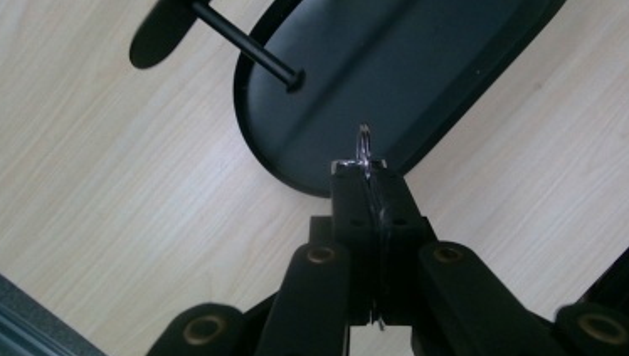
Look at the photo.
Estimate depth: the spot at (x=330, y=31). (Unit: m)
About 0.281 meters from the camera.

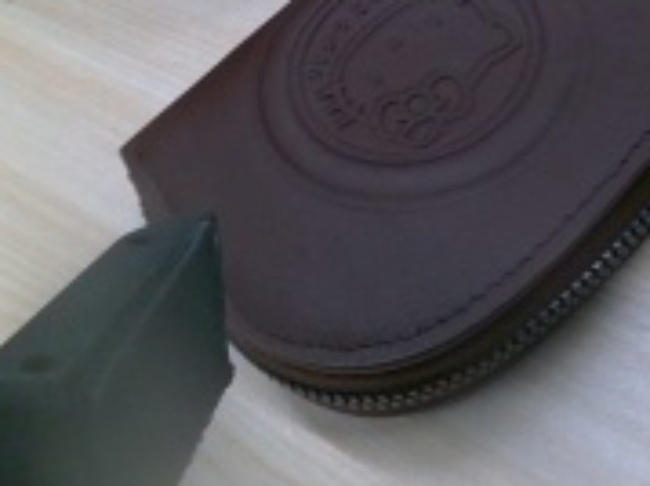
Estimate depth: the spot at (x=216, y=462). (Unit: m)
About 0.156 meters from the camera.

